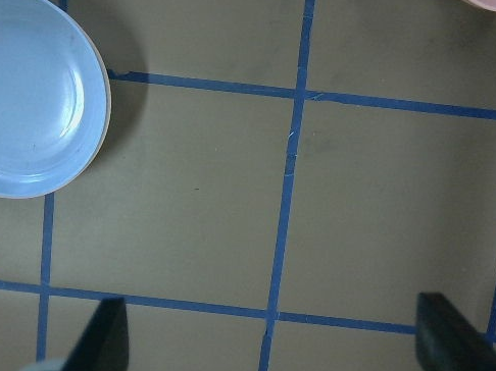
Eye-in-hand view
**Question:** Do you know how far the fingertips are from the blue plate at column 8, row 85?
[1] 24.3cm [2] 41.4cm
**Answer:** 2

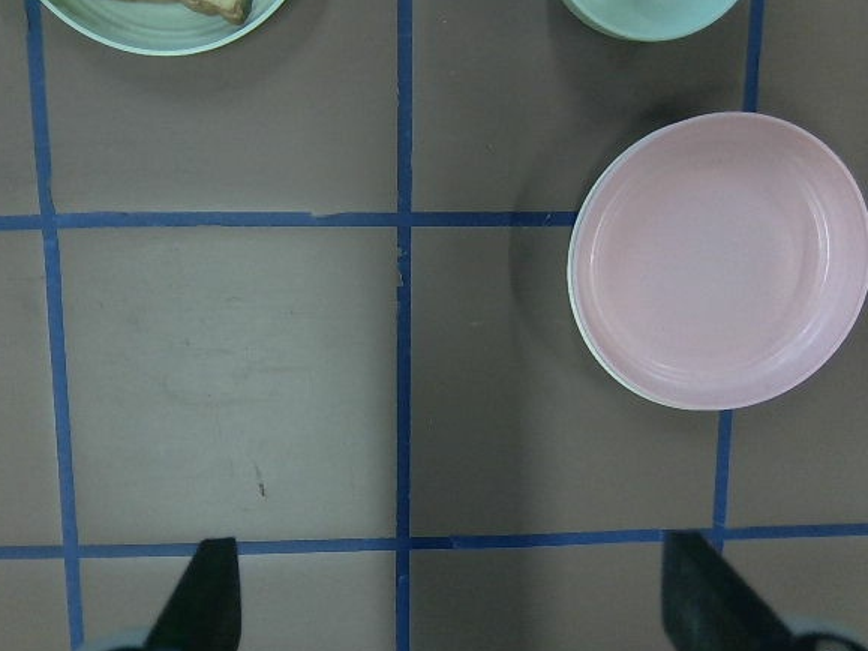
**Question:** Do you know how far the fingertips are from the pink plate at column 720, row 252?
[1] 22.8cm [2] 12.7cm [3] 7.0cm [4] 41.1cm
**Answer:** 4

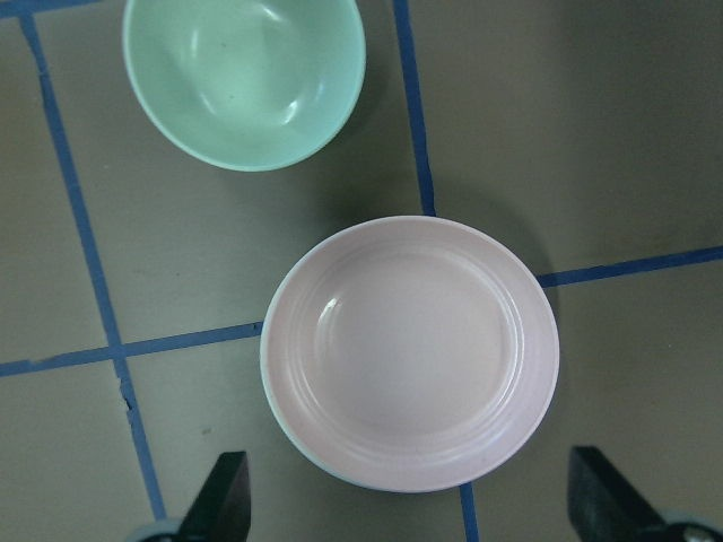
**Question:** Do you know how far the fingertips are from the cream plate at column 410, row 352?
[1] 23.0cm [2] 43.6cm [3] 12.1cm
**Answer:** 1

